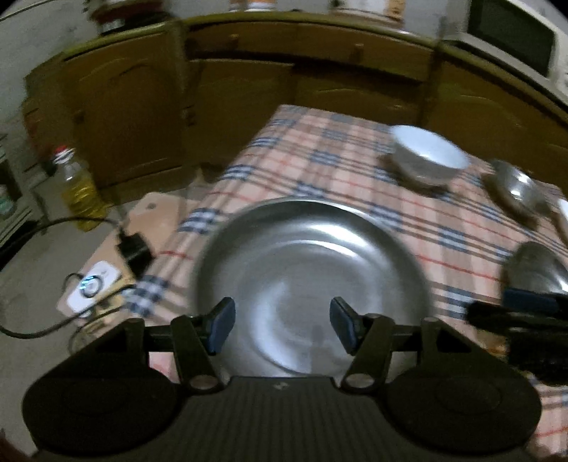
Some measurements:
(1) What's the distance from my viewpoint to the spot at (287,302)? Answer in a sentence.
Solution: It's roughly 8.9in from the lens.
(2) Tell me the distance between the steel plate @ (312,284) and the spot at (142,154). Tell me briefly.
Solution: Estimated: 36.7in.
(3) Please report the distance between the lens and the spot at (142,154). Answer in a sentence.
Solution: The spot at (142,154) sits about 34.5in away.
